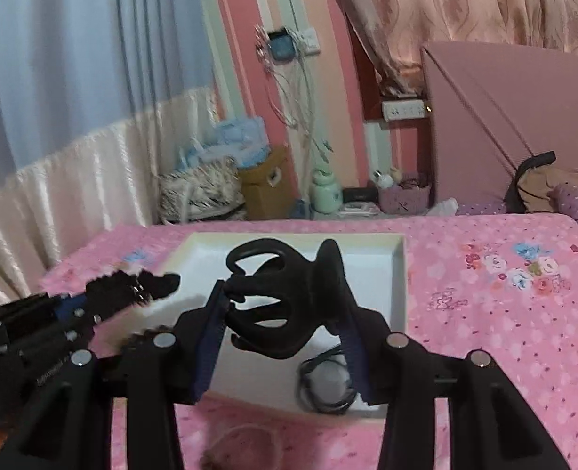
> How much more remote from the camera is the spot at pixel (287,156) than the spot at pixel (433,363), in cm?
103.3
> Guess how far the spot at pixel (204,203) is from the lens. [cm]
77.9
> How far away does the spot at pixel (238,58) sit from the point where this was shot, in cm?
92.4
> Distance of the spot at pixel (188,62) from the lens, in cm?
88.9
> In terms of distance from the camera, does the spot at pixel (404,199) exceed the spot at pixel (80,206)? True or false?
true
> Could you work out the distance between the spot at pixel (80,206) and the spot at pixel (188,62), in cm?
67.0
